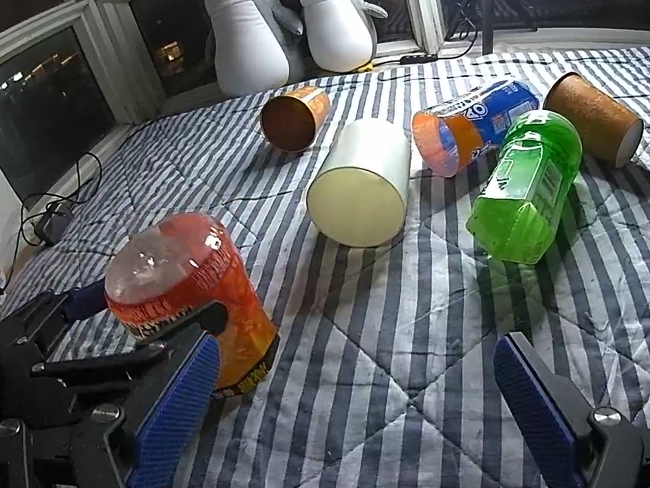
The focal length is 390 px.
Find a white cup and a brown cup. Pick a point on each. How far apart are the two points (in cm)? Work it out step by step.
White cup: pixel (358, 192), depth ≈ 28.0 cm
Brown cup: pixel (608, 127), depth ≈ 27.8 cm
Offset across the image ≈ 22.9 cm
Depth offset = 28.0 - 27.8 = 0.2 cm
Distance = √(offset across the image² + depth offset²) = √(22.9² + 0.2²) = 22.9 cm
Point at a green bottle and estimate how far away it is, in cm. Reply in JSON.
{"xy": [514, 217], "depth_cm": 22.8}
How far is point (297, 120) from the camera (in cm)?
45.3
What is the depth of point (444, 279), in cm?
26.5
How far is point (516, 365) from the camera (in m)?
0.10
